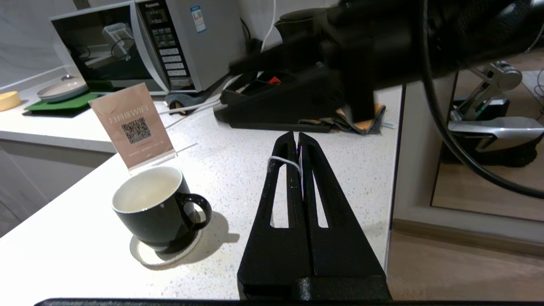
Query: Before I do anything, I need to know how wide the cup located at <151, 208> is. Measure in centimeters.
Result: 11.8 centimeters
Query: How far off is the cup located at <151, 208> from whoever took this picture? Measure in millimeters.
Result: 324 millimeters
